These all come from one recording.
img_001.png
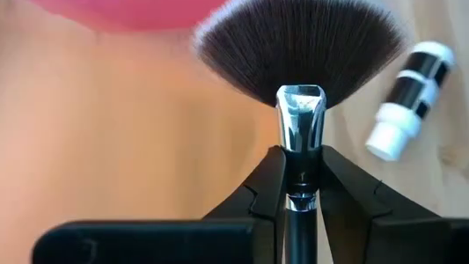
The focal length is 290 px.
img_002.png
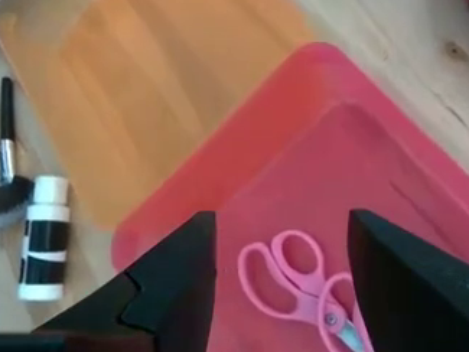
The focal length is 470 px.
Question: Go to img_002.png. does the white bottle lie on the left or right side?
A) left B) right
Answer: A) left

